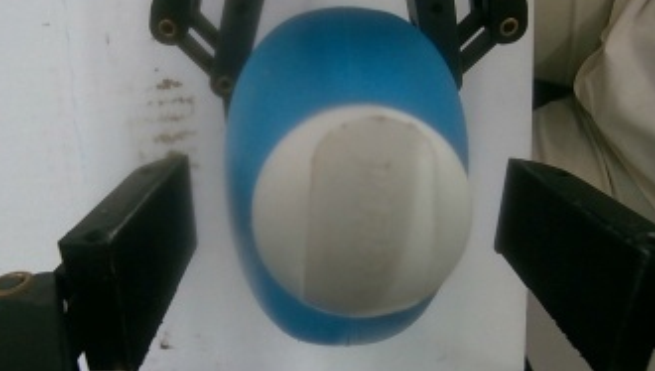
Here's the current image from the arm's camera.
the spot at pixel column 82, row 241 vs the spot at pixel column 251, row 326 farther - the spot at pixel column 251, row 326
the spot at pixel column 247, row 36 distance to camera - 0.116m
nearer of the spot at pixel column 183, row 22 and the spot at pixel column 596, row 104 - the spot at pixel column 183, row 22
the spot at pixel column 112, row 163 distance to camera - 0.273m
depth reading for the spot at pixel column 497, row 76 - 0.282m
